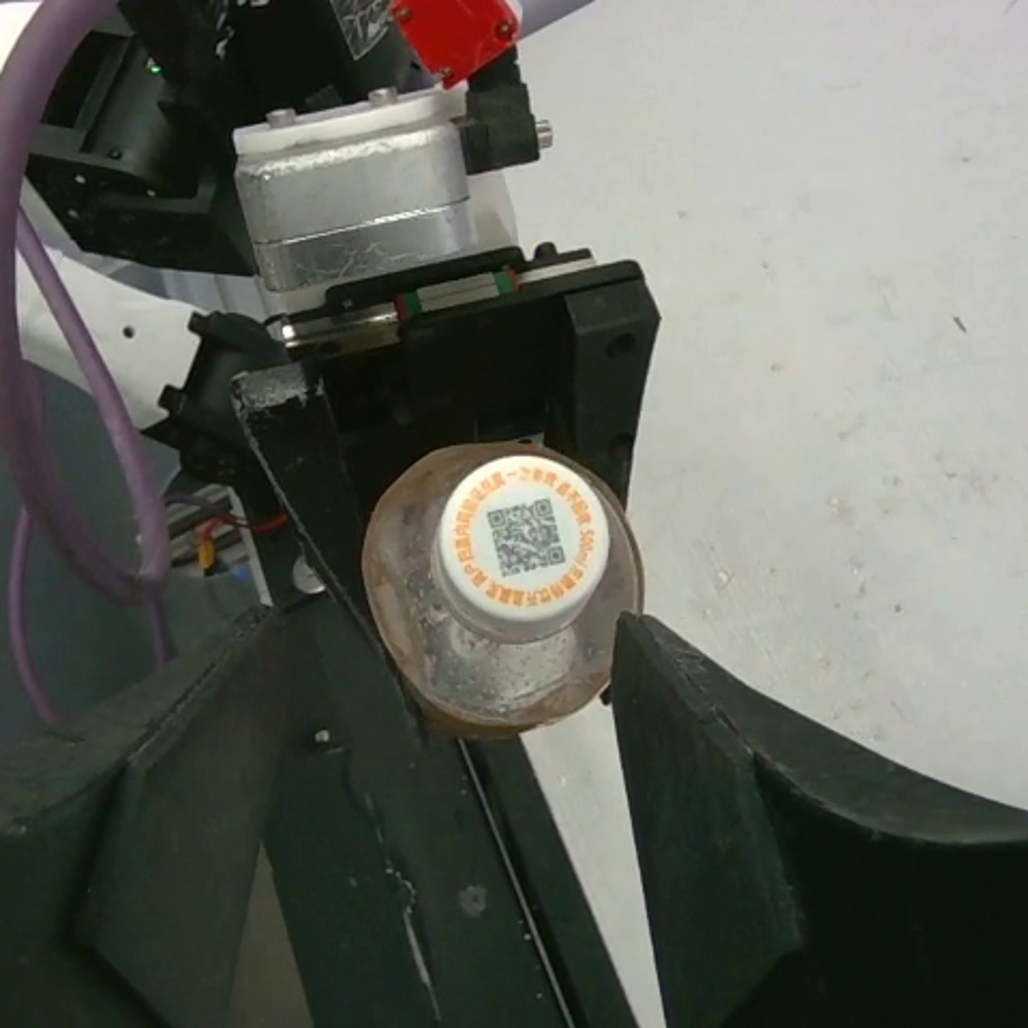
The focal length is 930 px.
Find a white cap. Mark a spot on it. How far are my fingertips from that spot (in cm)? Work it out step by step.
Where the fingertips would meet: pixel (445, 626), depth ≈ 14.9 cm
White cap: pixel (525, 523), depth ≈ 16.1 cm
Forward = object depth − fingertip depth = 16.1 − 14.9 = 1.2 cm
Right of the fingertips ≈ 1.4 cm
Down from the fingertips ≈ -1.6 cm
Total distance = √(forward² + right² + down²) = √(1.2² + 1.4² + (-1.6)²) = 2.4 cm
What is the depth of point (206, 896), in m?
0.104
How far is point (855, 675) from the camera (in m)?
0.507
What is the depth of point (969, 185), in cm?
59.3
